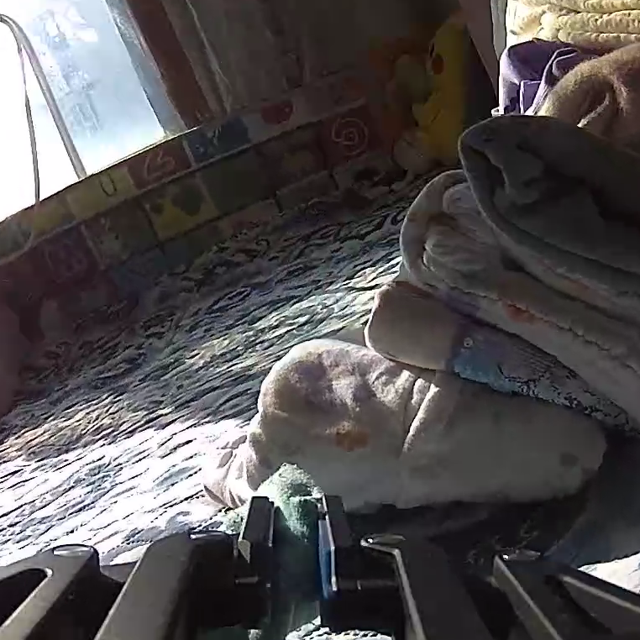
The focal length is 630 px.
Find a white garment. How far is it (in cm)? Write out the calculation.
Pixel: (378, 429)
Edge pixels: (403, 506), (407, 366)
Size in the image = √((407 - 403)² + (506 - 366)²) = 140 px
Real size ≈ 7.5 cm
Depth = focal length × real size / size in the image = 630 × 7.5 / 140 = 33.8 cm
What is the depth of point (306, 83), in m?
1.555
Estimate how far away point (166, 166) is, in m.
1.564
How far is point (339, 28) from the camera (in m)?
1.546
